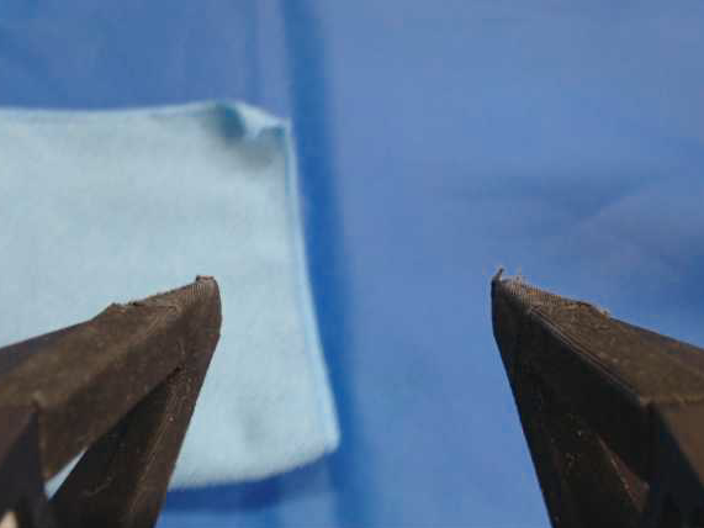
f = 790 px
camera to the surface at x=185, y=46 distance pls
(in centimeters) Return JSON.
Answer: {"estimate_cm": 34.5}
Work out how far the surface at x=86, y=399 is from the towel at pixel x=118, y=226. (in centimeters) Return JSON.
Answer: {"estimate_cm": 20.4}
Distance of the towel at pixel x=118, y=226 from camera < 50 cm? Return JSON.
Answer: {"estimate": true}
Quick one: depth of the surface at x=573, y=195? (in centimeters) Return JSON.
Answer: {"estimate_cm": 34.0}
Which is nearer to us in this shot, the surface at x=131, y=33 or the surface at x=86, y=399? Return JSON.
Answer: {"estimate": "surface at x=86, y=399"}
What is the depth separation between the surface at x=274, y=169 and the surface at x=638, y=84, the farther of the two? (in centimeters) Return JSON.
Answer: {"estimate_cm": 5.1}
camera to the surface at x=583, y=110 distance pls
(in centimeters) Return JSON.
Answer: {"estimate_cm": 36.1}
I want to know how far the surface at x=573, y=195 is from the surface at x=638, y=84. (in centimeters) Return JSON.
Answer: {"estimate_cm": 7.5}
